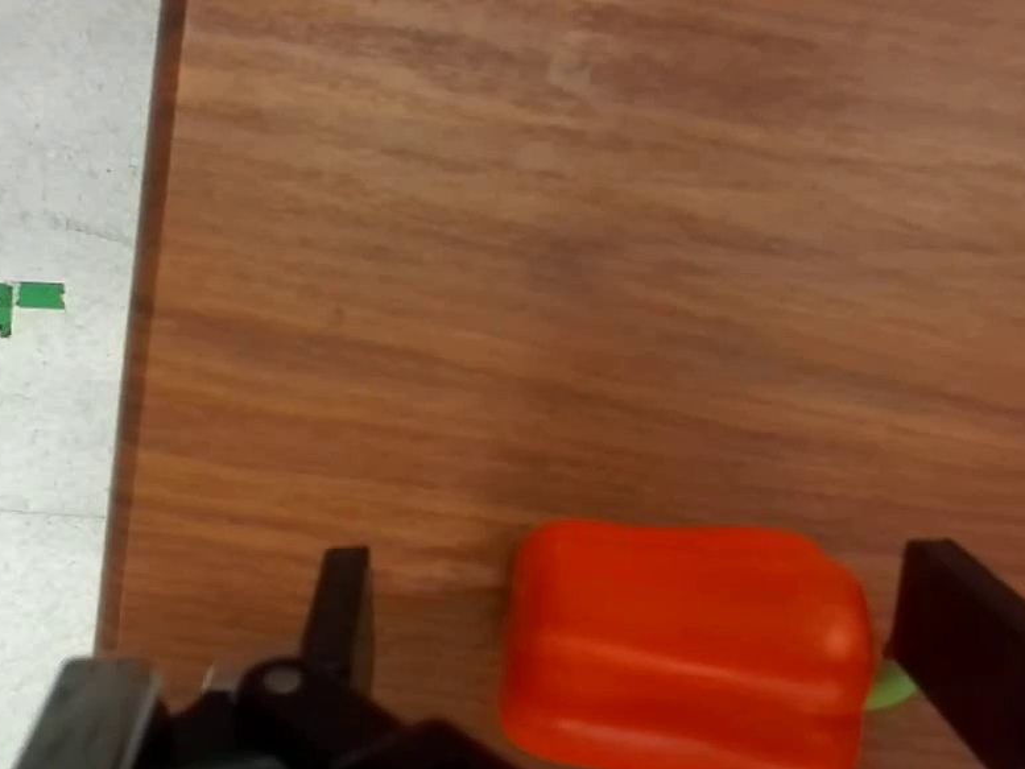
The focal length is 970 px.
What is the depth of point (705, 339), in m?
0.184
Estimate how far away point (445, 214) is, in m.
0.179
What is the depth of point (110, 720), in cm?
10.3
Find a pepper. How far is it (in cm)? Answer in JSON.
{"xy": [690, 646], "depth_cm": 15.3}
